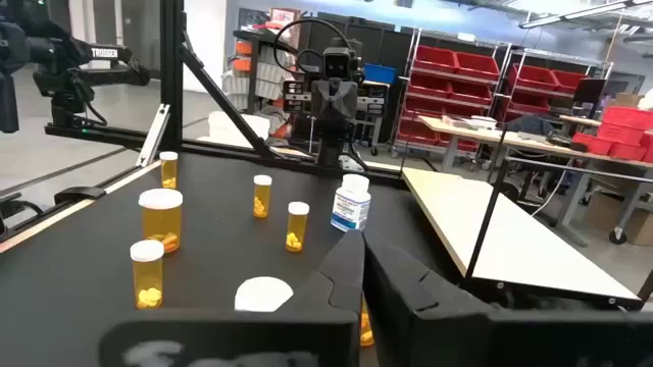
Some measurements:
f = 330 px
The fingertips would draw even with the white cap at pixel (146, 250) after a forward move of 15.8 centimeters.
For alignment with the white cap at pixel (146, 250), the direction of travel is left.
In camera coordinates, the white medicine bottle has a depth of 49.8 centimeters.
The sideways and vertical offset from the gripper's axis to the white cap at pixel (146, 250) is 17.3 centimeters left and 10.2 centimeters down.
